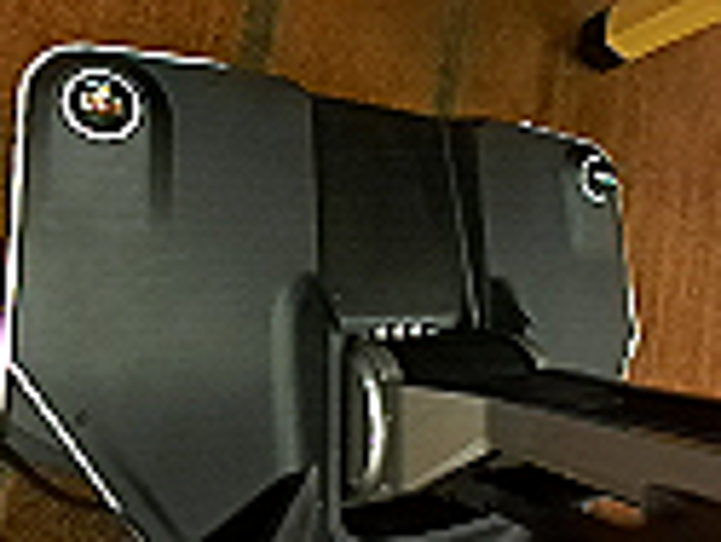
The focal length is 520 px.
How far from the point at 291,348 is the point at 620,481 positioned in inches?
10.97

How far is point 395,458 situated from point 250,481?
0.122m

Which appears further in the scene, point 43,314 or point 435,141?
point 435,141

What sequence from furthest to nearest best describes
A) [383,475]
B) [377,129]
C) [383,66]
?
[383,66] > [377,129] > [383,475]

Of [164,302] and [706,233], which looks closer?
[164,302]

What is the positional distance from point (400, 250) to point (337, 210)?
0.258 feet

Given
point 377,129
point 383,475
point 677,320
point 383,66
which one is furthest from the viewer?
point 677,320

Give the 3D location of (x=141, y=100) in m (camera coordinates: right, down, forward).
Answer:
(-0.172, -0.134, 0.422)

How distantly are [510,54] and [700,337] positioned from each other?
79.1 centimetres

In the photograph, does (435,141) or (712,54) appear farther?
(712,54)

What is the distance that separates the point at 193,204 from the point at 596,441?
1.115 ft

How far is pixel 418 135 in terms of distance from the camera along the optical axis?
1.912ft

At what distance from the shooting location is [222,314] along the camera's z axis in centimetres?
42.5

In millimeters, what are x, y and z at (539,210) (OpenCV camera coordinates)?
(206, -70, 592)

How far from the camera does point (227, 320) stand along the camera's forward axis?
42.6 cm

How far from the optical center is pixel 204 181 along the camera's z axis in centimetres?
43.6

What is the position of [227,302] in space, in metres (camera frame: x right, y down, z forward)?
(-0.106, 0.026, 0.428)

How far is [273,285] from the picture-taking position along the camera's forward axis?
1.456 ft

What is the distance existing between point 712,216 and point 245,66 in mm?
1108

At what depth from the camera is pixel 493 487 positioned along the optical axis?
31.2cm

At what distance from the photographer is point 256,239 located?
445mm

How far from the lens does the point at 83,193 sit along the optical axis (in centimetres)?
40.1

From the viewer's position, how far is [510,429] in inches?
10.92
